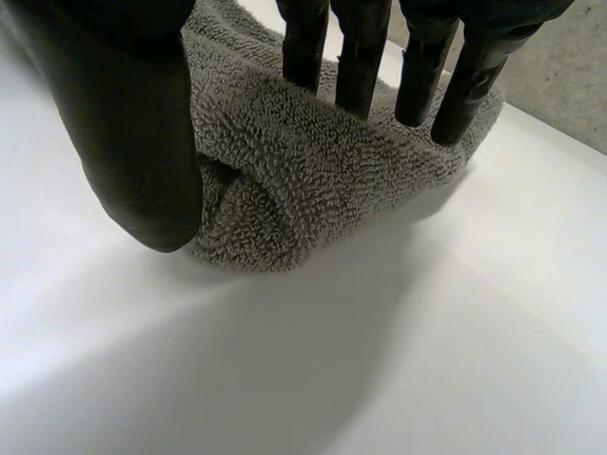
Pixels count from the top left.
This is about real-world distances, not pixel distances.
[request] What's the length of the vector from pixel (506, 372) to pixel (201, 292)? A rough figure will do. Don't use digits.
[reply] seven inches
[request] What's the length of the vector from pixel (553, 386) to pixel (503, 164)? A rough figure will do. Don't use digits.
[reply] ten inches
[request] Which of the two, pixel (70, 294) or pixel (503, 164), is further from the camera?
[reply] pixel (503, 164)
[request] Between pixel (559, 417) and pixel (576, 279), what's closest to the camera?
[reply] pixel (559, 417)
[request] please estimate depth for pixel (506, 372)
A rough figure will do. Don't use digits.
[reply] eight inches
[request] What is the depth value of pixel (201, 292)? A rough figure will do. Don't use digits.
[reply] eight inches
